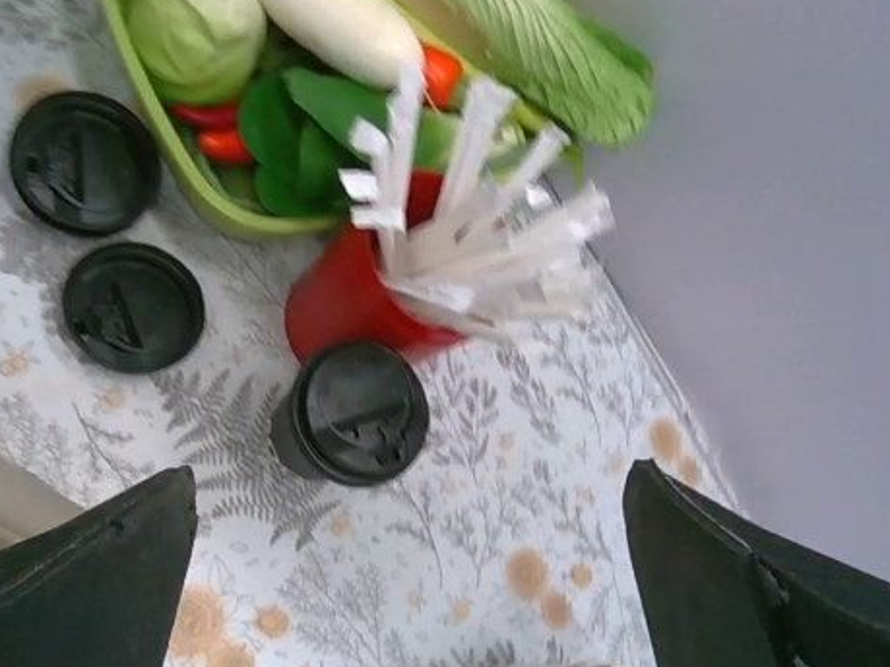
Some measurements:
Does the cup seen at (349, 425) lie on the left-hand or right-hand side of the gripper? Left.
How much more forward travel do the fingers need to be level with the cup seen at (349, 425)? 18.8 cm.
